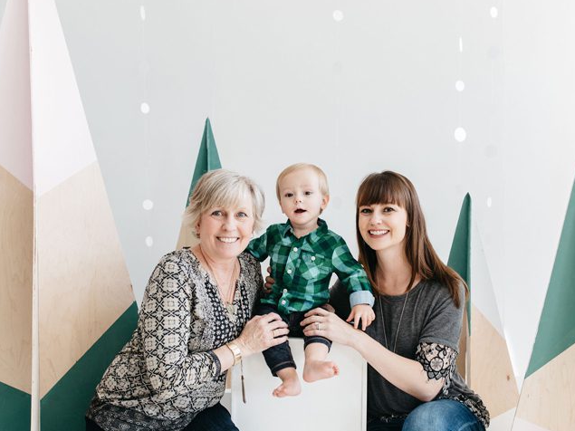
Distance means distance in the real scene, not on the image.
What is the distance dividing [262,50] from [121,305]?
123 cm

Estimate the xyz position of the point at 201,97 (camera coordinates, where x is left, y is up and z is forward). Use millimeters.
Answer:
(366, 504, 2482)

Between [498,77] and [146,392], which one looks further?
[498,77]

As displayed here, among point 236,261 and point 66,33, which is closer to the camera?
point 236,261

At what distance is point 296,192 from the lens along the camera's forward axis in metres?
1.71

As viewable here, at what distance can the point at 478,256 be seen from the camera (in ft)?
7.28

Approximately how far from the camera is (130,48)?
2458 mm

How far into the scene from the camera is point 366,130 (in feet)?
8.16

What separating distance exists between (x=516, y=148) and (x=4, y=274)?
6.72ft

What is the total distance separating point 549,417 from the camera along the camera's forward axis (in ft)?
5.50

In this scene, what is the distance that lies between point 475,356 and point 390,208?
810mm

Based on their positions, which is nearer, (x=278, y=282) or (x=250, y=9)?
(x=278, y=282)

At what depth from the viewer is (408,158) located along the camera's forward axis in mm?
2482

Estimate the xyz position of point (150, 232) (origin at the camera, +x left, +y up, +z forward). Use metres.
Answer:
(0.59, -0.07, 2.50)

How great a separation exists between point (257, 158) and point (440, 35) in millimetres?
945

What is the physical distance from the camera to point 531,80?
2.50 m

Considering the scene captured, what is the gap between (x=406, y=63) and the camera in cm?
247

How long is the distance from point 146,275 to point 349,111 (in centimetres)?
113

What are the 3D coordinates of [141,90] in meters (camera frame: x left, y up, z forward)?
(0.62, 0.53, 2.47)

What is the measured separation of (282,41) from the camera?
247 centimetres

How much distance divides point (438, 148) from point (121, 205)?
4.54 feet
